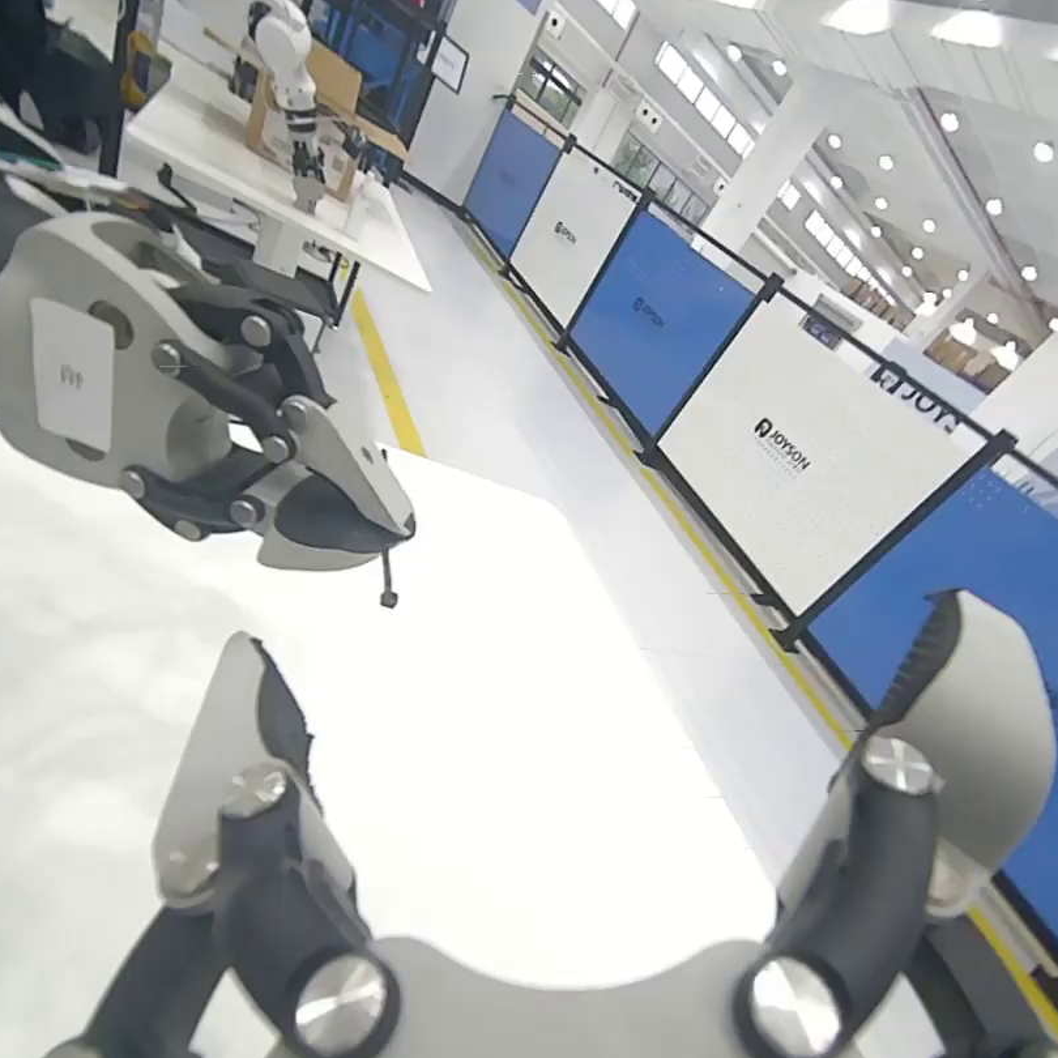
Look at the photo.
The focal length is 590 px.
Q1. Please, the length of the white sticker at (69, 341)? Use a full sentence.
A1. At its longest, the white sticker at (69, 341) measures roughly 0.043m.

Q2. How wide is the white sticker at (69, 341), so I know how far to open the claw? Use a full sentence.
A2. The span of the white sticker at (69, 341) from edge to edge is 0.025m.

